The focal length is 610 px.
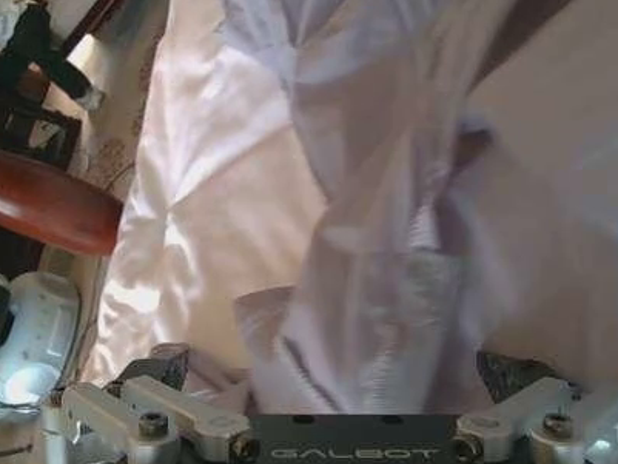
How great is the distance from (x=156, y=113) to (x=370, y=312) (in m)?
0.538

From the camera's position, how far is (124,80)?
3.250 metres

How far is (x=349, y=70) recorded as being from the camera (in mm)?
368

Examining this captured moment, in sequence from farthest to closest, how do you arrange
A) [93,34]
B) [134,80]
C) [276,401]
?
[93,34]
[134,80]
[276,401]

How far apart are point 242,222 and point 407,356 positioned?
264 millimetres

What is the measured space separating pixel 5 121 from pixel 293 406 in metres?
3.832

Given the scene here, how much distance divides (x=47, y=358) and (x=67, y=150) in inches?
65.42

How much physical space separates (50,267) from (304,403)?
2.964m

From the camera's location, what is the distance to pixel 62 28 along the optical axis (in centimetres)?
344.2

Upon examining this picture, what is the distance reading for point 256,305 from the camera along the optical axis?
301 mm

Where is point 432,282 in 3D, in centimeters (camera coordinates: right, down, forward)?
(4.4, 1.8, 21.6)

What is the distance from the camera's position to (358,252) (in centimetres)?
24.0

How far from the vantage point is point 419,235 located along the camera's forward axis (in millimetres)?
221

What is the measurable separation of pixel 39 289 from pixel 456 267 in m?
2.391

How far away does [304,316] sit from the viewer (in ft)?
0.822

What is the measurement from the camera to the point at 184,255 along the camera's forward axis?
0.508 m

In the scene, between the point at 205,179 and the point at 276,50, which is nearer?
the point at 276,50

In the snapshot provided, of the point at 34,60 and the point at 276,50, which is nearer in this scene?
the point at 276,50

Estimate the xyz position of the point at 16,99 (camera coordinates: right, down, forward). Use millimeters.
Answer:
(-1725, -781, 3509)

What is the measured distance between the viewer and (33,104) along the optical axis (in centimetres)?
354.2

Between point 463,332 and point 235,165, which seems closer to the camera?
point 463,332

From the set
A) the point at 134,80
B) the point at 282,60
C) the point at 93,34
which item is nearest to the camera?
the point at 282,60

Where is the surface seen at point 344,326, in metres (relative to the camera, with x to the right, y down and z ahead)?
(0.014, 0.036, 0.234)
